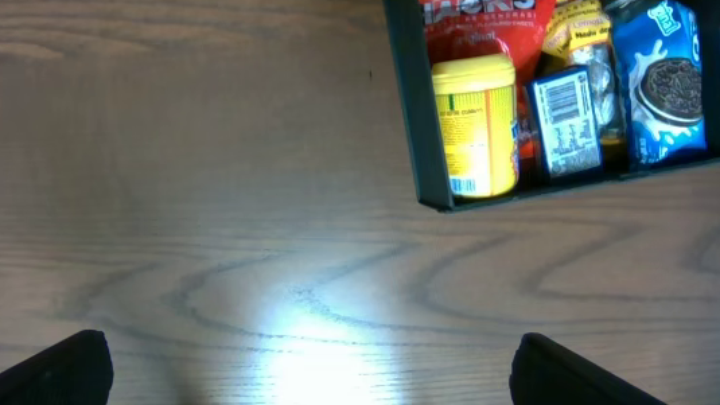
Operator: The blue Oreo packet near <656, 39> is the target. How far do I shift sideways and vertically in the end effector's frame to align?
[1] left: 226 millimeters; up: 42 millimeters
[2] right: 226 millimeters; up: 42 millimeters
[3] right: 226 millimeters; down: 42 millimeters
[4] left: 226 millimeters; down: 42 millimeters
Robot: 2
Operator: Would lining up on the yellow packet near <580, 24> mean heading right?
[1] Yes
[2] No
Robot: 1
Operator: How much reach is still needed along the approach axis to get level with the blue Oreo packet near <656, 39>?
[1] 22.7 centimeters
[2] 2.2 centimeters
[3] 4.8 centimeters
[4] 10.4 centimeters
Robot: 1
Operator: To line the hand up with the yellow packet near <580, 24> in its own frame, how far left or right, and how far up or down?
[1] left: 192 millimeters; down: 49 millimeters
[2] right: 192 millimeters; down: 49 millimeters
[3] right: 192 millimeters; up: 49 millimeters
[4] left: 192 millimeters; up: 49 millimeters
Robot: 3
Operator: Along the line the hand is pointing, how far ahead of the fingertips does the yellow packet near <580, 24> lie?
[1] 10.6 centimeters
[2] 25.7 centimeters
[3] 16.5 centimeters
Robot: 2
